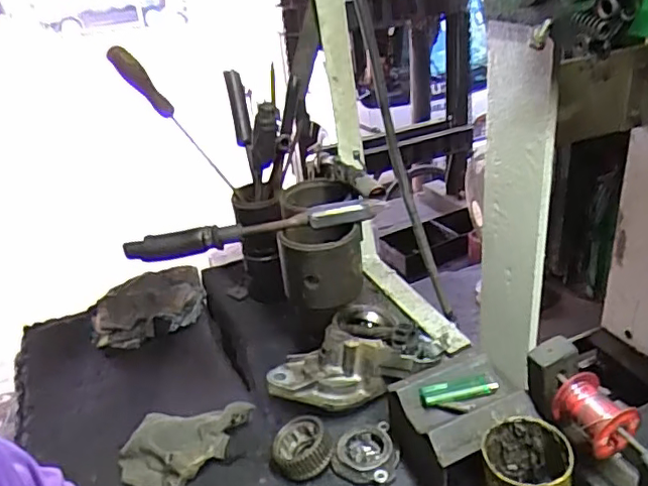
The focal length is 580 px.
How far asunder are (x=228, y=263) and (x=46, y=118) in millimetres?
357

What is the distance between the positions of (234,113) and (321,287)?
37.8cm

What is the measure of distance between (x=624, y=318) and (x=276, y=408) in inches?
28.27

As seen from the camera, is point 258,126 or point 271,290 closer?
point 258,126

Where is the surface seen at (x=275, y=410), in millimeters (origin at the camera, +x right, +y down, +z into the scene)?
(-59, 208, 730)

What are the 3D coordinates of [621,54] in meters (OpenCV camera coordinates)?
(0.442, -0.279, 0.838)

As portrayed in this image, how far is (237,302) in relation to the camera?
95.4 cm

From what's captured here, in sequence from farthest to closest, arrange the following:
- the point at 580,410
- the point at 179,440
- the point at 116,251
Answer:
the point at 116,251 > the point at 179,440 > the point at 580,410

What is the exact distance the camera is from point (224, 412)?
683 mm

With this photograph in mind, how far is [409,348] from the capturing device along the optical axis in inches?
26.14

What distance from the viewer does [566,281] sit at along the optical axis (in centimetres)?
224.7

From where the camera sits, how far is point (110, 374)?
2.747 feet

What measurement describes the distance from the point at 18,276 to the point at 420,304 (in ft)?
2.510

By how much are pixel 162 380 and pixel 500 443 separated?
479 millimetres

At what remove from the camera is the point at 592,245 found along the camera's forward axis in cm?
211.1

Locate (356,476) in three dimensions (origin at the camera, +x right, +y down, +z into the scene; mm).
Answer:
(34, 245, 611)

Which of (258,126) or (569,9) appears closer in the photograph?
(569,9)

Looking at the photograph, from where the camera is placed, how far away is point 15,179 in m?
1.041

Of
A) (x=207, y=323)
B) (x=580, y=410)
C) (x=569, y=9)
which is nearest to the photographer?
(x=580, y=410)

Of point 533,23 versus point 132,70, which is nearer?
point 533,23

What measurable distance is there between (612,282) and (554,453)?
26.33 inches

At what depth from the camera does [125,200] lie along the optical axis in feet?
3.225

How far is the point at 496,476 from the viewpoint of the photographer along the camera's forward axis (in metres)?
0.471
